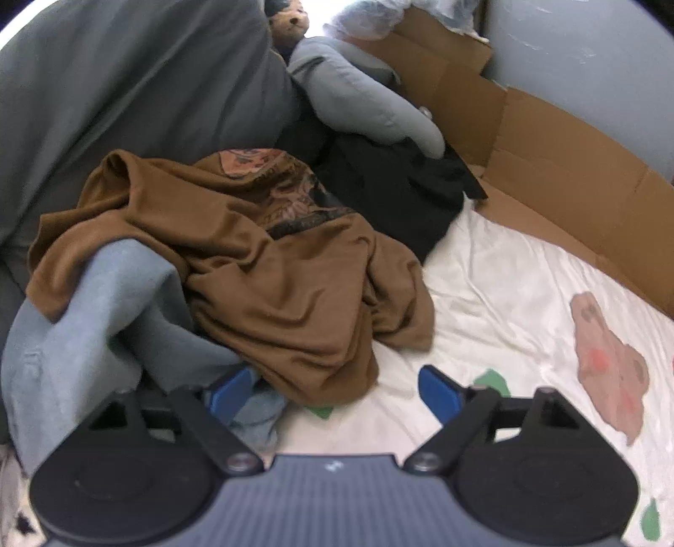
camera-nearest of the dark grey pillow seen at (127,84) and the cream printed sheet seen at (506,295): The dark grey pillow
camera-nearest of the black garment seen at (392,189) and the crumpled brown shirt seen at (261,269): The crumpled brown shirt
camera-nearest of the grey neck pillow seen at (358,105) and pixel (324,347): Pixel (324,347)
